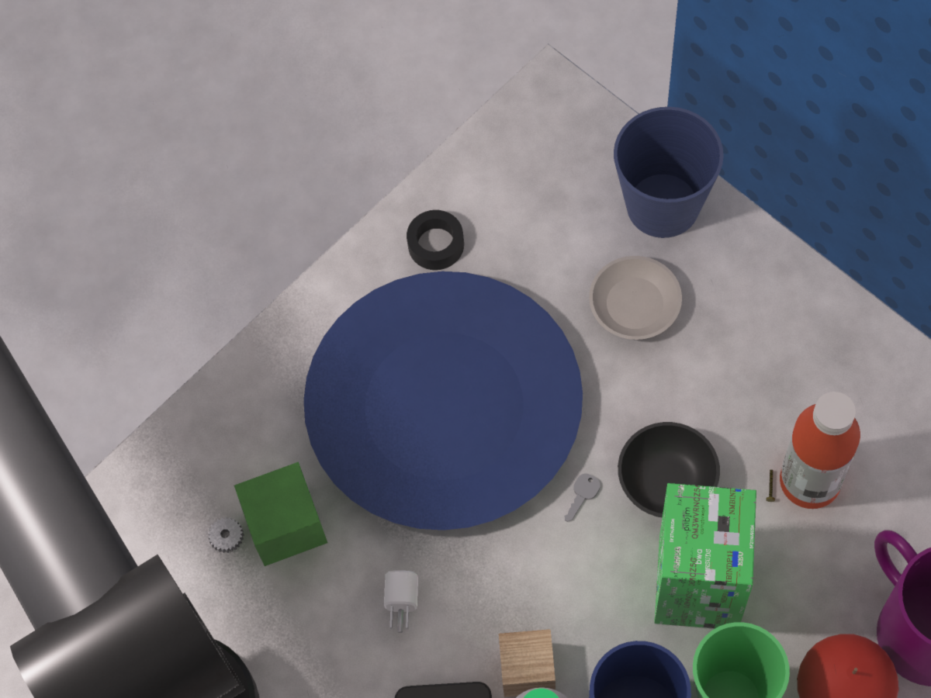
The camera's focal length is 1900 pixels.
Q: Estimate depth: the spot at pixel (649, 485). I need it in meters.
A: 1.56
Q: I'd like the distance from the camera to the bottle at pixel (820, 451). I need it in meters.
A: 1.44
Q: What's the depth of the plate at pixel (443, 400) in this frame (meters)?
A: 1.60
